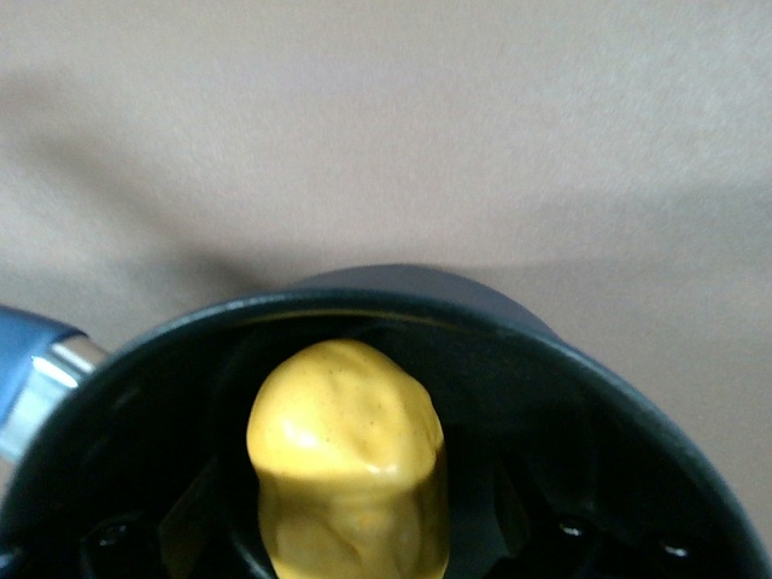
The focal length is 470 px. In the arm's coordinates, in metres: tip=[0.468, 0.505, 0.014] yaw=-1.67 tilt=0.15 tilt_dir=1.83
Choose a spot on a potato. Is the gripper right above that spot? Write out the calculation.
Potato: pixel (345, 446)
Spot straight below the gripper: (358, 461)
Gap right in the image ≈ 0.004 m
Gap up in the image ≈ 0.024 m
Image right, in the arm's axes = (cos(yaw), sin(yaw)) = (cos(-1.67), sin(-1.67)) = (-0.099, -0.995)
Image up, in the arm's axes = (-sin(yaw), cos(yaw)) = (0.995, -0.099)
Move = gap right × image right + gap up × image up = 0.004 × (-0.099, -0.995) + 0.024 × (0.995, -0.099) = (0.023, -0.006) m
New position = tip + move = (0.468, 0.505) + (0.023, -0.006) = (0.491, 0.499) m
Length of the move = √(0.023² + (-0.006)²) = 0.024 m
Lined up (within 0.02 m)? 0.024 ≥ 0.02, so no
